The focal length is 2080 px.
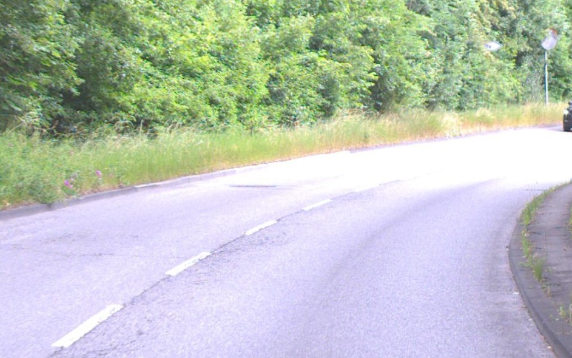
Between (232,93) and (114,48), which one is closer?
(114,48)

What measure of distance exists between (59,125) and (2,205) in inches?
374

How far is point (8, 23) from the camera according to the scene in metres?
31.4

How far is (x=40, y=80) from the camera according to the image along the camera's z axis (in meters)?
34.7

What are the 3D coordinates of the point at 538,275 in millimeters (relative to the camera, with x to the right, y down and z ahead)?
(2451, 931, 20215)

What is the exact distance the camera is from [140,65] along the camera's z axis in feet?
129

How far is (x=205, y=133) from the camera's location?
42.5 m

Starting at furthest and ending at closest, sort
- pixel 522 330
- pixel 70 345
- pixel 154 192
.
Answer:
pixel 154 192 → pixel 522 330 → pixel 70 345

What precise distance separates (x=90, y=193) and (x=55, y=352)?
17.3 meters

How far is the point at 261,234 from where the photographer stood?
27120mm

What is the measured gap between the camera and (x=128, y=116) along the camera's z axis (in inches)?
1683

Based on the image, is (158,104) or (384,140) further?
(384,140)

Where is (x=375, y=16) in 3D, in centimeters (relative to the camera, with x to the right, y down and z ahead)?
(245, -444, 5726)

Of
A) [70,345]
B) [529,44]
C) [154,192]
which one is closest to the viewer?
[70,345]

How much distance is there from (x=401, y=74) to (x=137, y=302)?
148 feet

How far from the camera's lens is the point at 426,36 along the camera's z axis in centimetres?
6386

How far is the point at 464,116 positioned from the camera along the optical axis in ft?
229

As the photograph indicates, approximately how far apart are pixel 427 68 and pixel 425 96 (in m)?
2.59

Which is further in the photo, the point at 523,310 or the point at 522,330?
the point at 523,310

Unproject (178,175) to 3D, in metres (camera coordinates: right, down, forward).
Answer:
(-1.96, -0.06, 38.03)

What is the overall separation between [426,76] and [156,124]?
755 inches

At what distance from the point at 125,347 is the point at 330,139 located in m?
38.3

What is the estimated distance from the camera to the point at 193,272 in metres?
20.9
